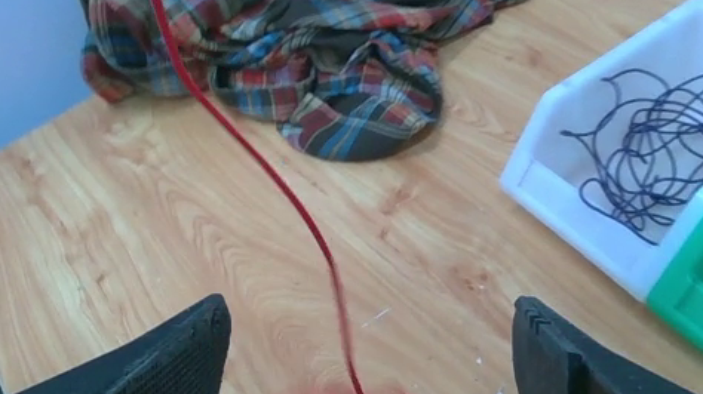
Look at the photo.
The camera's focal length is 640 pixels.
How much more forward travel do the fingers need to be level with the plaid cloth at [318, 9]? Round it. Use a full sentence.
The gripper's remaining advance to be level with the plaid cloth is 37 centimetres.

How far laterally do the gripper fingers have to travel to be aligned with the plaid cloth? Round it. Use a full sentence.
The left/right displacement of the plaid cloth relative to the tool tip is 6 centimetres to the left.

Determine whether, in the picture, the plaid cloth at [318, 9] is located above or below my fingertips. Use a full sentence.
The plaid cloth at [318, 9] appears above the fingertips in the picture.

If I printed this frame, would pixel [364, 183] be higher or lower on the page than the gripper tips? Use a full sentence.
Pixel [364, 183] is higher in the frame.

